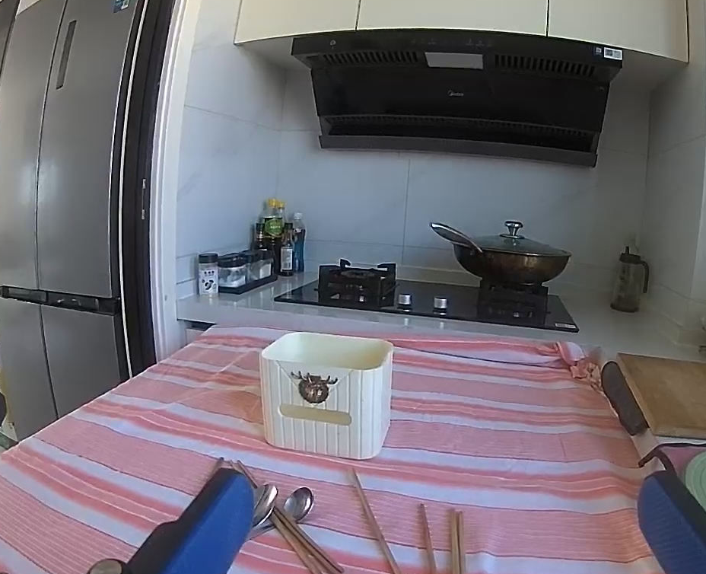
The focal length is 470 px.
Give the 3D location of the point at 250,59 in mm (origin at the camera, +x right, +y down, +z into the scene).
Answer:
(-350, -716, 1340)

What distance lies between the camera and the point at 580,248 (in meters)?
1.372

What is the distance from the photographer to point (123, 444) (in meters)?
0.571

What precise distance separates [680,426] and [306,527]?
46.7 centimetres

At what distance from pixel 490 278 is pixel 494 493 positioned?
0.728m

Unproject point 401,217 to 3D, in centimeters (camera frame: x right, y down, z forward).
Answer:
(15.7, -23.2, 154.4)

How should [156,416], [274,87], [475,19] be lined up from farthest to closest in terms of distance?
[274,87] > [475,19] > [156,416]

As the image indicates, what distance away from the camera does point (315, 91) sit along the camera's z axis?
137.4 cm

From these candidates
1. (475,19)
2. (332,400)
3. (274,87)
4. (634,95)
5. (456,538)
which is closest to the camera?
(456,538)

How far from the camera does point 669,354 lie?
2.672 ft

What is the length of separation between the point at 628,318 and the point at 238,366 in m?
1.021

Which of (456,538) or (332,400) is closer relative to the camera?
(456,538)

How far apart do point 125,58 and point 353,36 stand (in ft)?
2.036

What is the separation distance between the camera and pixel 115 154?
3.613 feet

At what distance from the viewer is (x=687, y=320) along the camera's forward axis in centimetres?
87.2

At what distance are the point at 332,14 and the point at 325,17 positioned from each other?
0.018 m

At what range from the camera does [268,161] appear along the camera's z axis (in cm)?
157.3

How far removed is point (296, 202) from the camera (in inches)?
64.57

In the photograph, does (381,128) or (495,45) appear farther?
(381,128)

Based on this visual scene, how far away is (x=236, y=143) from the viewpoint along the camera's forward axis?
1.362m

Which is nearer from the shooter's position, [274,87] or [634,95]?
[634,95]

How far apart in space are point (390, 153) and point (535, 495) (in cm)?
126.4

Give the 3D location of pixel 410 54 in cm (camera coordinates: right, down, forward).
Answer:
(13.0, -63.7, 116.0)
